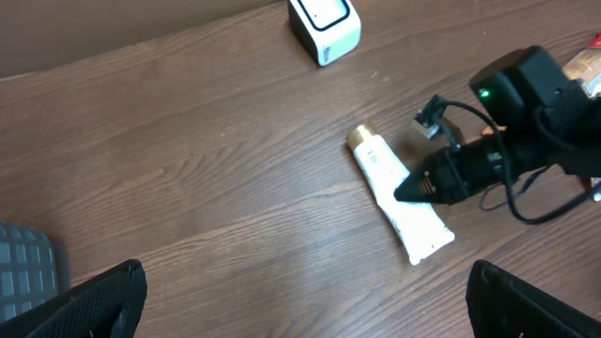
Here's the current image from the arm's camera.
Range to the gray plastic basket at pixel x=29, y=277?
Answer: 37.6 centimeters
